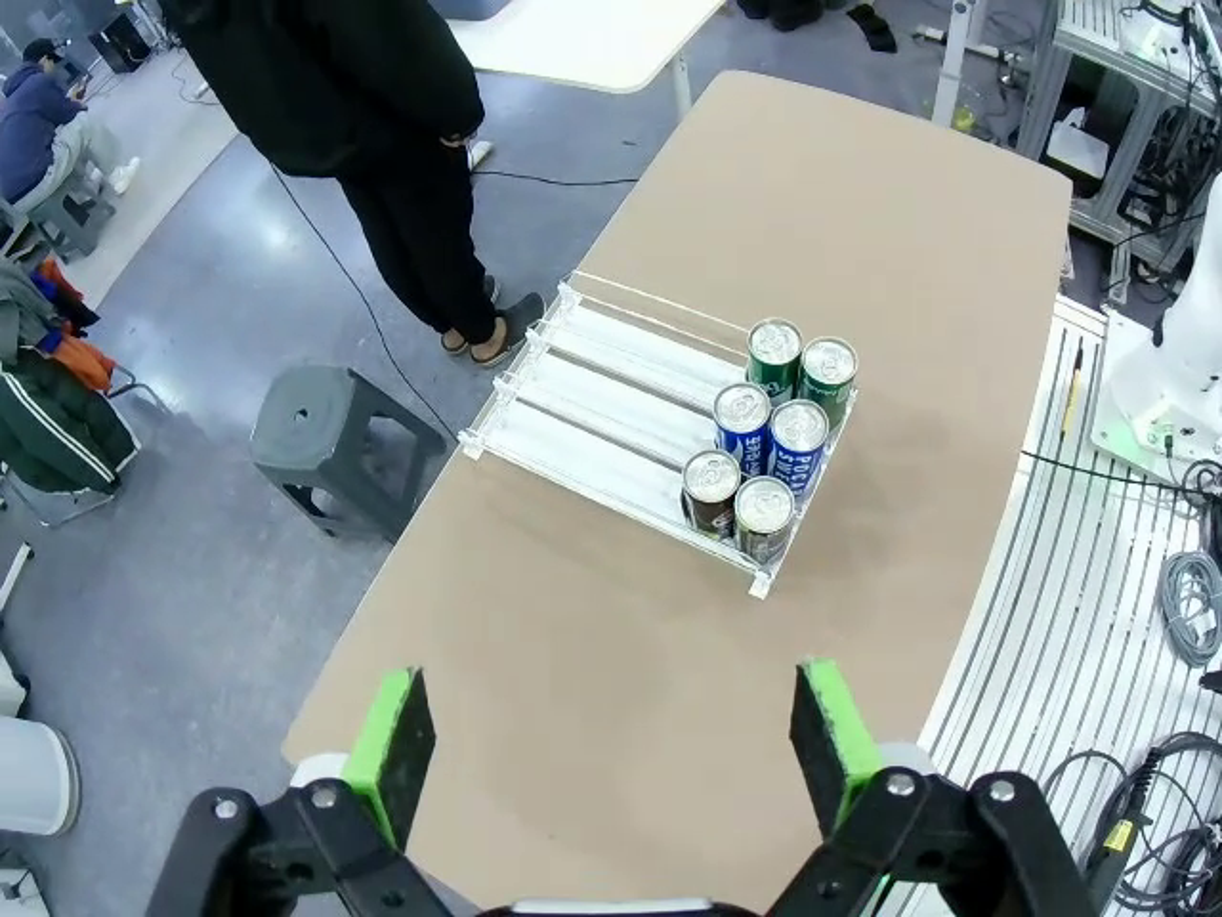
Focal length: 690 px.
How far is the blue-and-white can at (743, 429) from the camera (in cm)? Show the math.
Physical size ≈ 4.4 cm
Edge pixels: (718, 429), (768, 429)
Size in the image = 768 − 718 = 50 px
Depth = focal length × physical size / size in the image = 690 × 4.4 / 50 = 60.7 cm
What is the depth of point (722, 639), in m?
0.664
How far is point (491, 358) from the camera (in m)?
1.925
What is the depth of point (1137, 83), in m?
1.189
